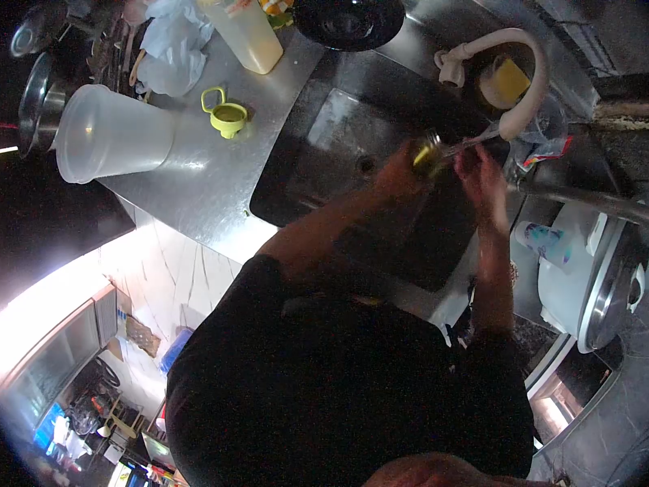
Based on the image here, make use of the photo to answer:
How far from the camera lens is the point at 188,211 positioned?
1.572 ft

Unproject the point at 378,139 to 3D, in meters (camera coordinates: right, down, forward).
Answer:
(0.176, -0.346, 0.762)

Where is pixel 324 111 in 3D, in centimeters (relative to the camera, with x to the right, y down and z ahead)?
(-0.5, -42.4, 72.3)

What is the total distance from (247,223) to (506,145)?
0.593 metres

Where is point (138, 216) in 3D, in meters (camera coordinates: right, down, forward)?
(-1.295, -0.178, 1.370)

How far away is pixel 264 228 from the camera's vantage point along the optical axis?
48.4 centimetres

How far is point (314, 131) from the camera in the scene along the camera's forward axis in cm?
73.9

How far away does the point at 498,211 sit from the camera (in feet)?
1.004

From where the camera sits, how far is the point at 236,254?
50.3 centimetres

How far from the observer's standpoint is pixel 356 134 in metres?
0.752

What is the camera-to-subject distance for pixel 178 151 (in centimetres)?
43.7

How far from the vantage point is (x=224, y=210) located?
47.5cm

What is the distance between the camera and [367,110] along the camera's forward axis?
2.413 feet
